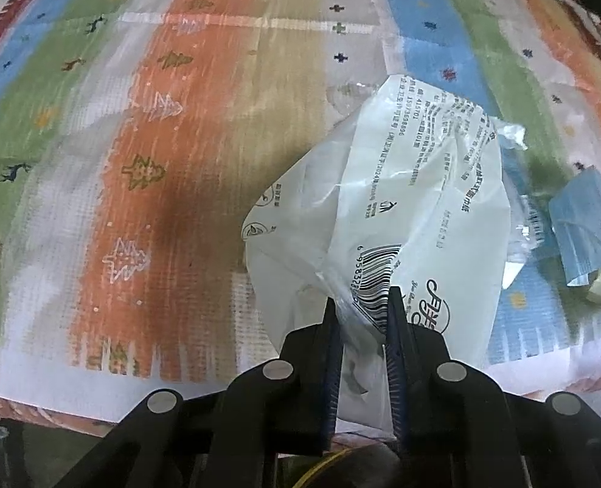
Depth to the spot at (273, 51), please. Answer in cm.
39cm

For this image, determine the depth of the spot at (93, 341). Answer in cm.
25cm

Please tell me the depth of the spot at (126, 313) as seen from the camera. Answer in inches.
10in

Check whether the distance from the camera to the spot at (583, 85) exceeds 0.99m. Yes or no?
no

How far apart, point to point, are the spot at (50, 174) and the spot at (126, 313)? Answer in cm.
16cm

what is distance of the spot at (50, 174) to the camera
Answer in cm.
29cm

